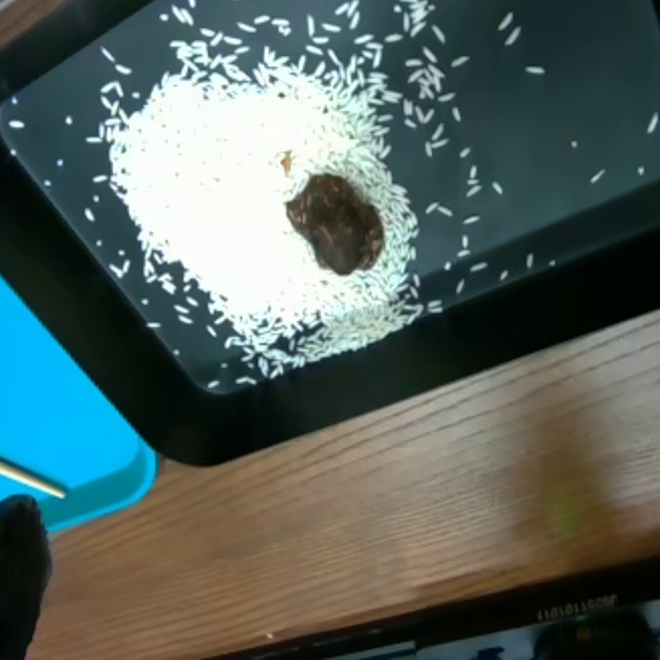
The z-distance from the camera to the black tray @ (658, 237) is 0.26 metres.
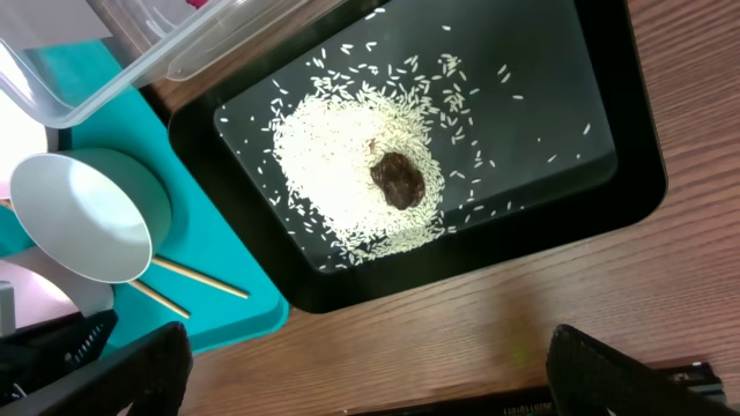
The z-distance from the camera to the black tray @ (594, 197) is 0.25 metres.
